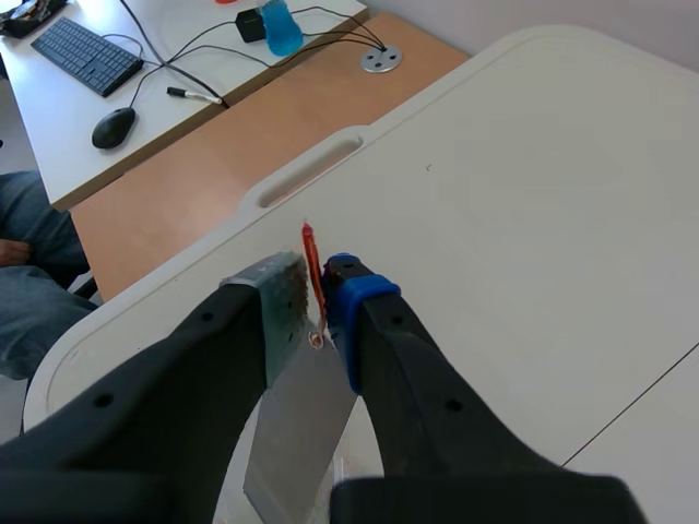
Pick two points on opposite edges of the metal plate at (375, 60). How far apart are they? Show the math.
True span ≈ 7.3 cm
Opposite edges: (360, 65), (401, 55)
Span in pixels = √((401 − 360)² + (65 − 55)²) = 42 px
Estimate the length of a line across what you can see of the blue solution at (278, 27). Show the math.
True span ≈ 5.5 cm
Opposite edges: (267, 33), (293, 20)
Span in pixels = √((293 − 267)² + (33 − 20)²) = 29 px
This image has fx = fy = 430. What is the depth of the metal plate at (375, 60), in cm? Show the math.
Depth = focal length × true span / span in pixels = 430 × 7.3 / 42 = 74.7 cm
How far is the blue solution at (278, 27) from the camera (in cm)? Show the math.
Depth = focal length × true span / span in pixels = 430 × 5.5 / 29 = 81.6 cm
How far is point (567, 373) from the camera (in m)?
0.238
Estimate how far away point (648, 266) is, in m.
0.259
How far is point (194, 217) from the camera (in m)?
0.656
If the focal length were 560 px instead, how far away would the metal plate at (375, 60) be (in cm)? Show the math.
Depth = focal length × true span / span in pixels = 560 × 7.3 / 42 = 97.3 cm
